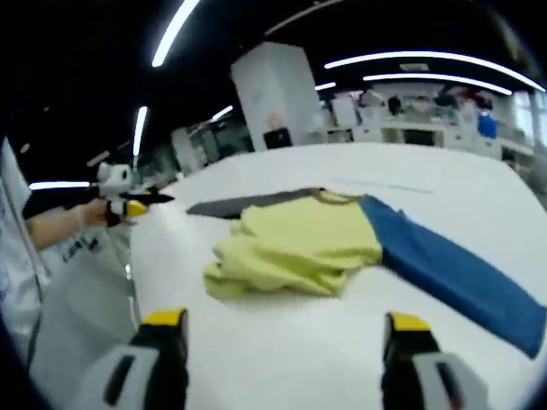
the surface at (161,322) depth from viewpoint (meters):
0.08
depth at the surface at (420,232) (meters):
0.23
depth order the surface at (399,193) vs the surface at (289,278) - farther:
surface at (399,193)
